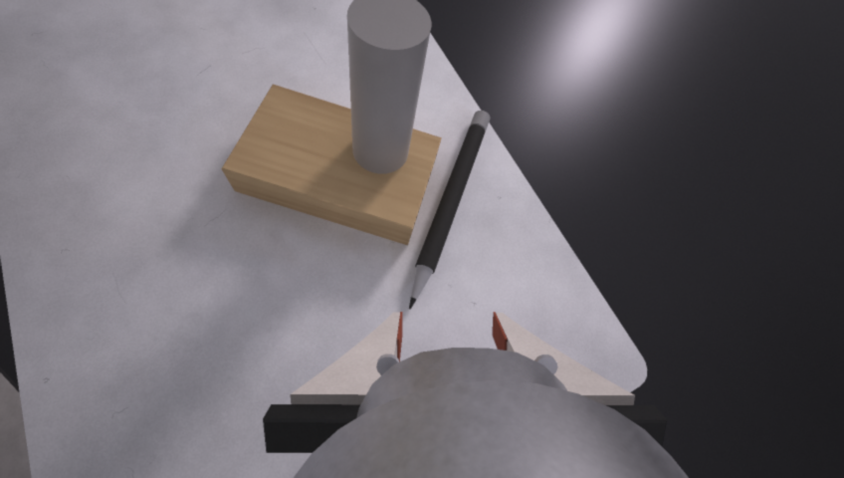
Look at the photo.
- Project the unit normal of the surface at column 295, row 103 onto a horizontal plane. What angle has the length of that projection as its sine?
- 0 deg
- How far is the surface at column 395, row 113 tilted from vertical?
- 0 deg
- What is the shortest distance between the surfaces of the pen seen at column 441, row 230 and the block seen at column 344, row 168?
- 7 millimeters
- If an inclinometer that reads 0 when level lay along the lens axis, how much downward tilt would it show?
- 66 deg
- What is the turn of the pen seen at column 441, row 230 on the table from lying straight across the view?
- 70 deg
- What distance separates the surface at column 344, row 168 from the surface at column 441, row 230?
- 53 millimeters
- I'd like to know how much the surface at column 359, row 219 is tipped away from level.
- 90 deg
